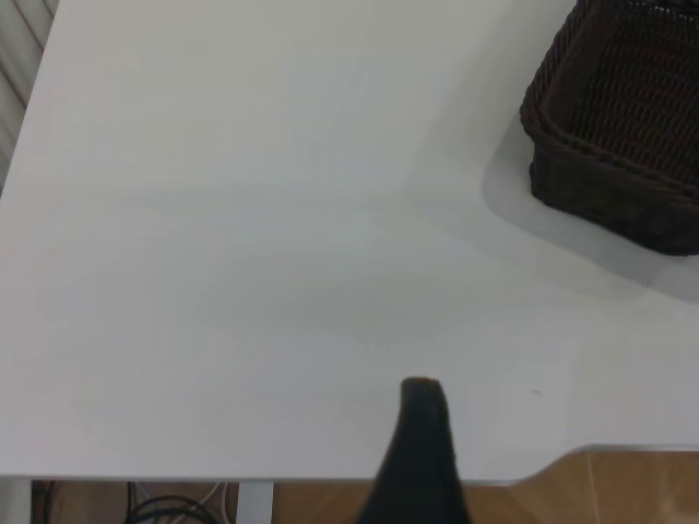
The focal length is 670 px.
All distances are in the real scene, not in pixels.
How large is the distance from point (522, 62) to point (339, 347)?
0.327 metres

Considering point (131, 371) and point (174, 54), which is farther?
point (174, 54)

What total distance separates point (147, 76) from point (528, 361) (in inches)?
16.36

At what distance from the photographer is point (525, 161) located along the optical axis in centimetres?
57.8

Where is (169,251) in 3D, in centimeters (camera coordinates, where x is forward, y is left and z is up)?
(53.4, 14.9, 1.5)

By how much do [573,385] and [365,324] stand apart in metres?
0.158

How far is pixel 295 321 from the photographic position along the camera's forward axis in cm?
50.9

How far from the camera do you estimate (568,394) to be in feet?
1.597

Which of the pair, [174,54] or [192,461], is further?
[174,54]

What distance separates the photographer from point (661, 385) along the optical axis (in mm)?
491

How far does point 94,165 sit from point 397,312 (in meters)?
0.285

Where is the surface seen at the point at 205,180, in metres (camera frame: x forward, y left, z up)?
(0.564, 0.127, 0.075)

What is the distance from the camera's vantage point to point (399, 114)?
598 mm

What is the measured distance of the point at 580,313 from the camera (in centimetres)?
51.5

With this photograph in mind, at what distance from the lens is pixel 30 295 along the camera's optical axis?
516 mm

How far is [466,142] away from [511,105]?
2.34 inches

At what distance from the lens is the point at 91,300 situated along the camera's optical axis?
0.514 meters

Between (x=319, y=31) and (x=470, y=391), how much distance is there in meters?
0.371

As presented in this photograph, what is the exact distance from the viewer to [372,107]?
60.1cm

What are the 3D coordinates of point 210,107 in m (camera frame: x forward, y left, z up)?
(0.598, 0.130, 0.145)
